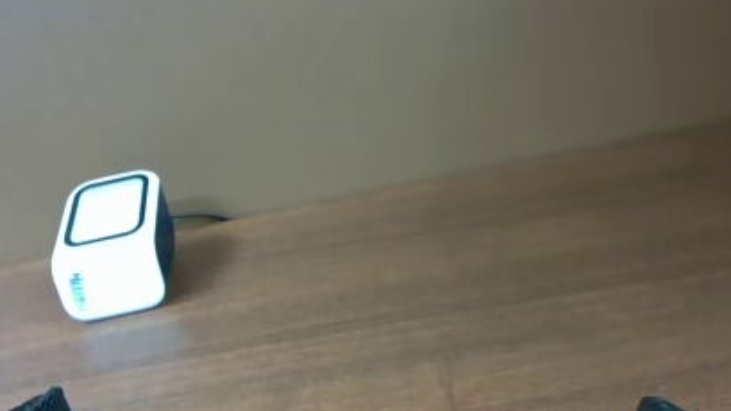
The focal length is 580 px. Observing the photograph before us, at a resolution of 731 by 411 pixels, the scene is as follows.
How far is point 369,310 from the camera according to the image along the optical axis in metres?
0.438

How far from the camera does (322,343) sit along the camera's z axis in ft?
1.351

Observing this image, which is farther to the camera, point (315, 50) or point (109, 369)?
point (315, 50)

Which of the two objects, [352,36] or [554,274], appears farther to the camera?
[352,36]

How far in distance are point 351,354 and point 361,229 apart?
0.180m

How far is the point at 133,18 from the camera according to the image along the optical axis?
0.538 metres

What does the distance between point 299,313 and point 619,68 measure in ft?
1.382

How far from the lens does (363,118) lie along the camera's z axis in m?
0.604

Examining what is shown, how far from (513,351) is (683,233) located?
0.193 m

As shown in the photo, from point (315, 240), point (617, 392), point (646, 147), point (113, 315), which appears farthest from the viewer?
point (646, 147)

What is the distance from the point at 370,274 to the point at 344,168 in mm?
172

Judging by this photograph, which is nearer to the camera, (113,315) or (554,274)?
(554,274)

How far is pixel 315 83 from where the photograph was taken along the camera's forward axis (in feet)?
1.912

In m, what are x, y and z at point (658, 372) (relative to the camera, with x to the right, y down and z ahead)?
(0.169, 0.097, 0.336)

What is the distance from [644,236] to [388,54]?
288mm

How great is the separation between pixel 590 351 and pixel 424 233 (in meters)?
0.201

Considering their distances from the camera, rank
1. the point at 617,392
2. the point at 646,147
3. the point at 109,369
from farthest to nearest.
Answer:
1. the point at 646,147
2. the point at 109,369
3. the point at 617,392

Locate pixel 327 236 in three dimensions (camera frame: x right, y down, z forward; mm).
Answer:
(-36, 30, 558)

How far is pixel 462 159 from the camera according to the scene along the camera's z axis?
63.4cm

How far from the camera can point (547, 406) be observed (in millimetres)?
326

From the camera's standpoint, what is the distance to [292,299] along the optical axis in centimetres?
47.1

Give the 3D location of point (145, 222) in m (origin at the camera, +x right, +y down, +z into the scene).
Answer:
(-0.191, 0.015, 0.499)

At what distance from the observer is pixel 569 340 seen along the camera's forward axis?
1.227ft
